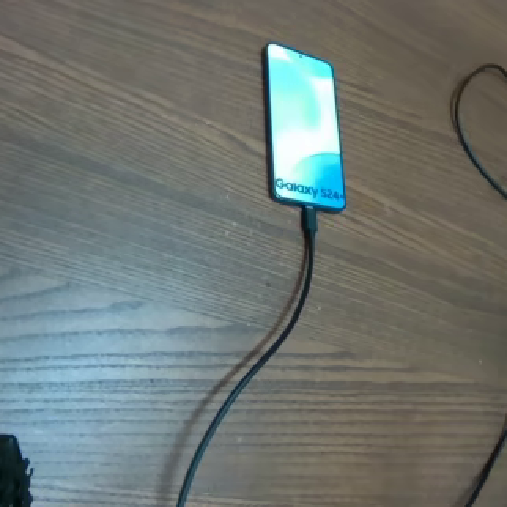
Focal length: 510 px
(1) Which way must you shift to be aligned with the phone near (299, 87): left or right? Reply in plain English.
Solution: Looks like right.
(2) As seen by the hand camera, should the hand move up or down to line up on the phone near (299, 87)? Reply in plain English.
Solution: Direction: up.
